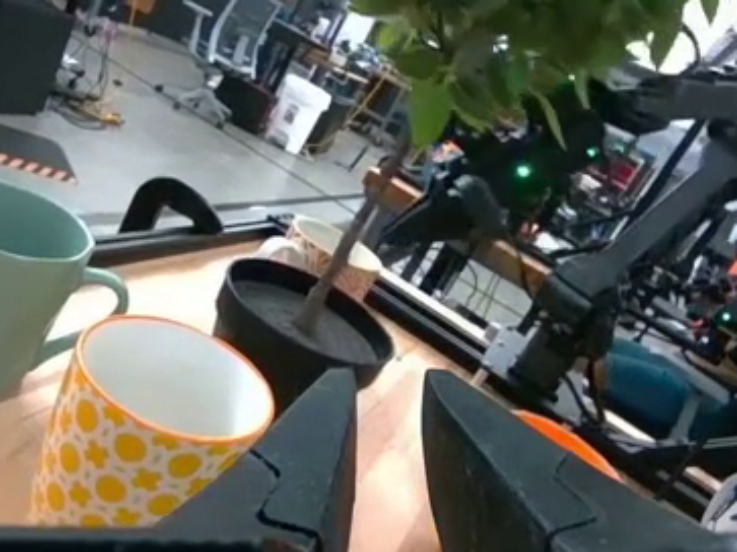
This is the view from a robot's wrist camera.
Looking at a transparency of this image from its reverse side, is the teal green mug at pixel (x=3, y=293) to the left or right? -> right
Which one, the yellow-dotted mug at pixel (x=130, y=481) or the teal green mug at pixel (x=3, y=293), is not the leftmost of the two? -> the yellow-dotted mug
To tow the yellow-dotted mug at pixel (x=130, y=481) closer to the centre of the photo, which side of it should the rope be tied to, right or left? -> right
